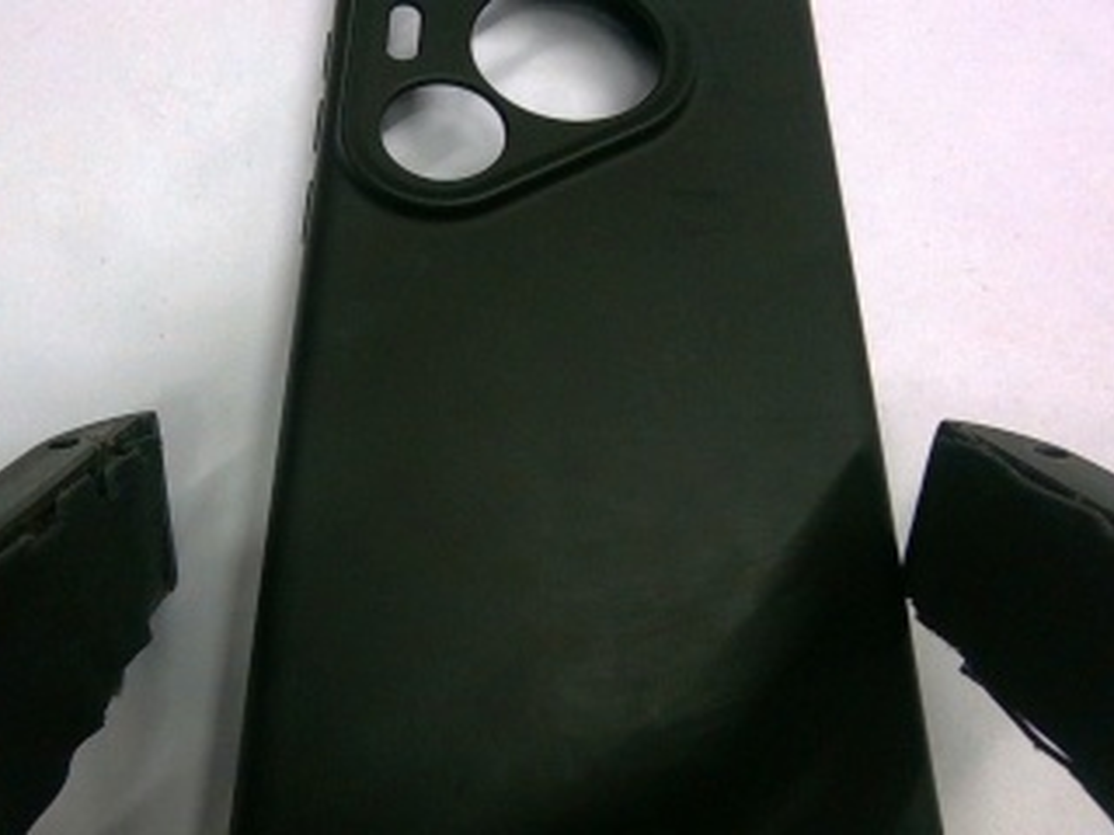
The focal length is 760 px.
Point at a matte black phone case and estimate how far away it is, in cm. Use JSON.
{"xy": [583, 506], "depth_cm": 8.3}
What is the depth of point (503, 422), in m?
0.09
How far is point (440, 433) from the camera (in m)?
0.08
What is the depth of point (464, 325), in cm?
9.4
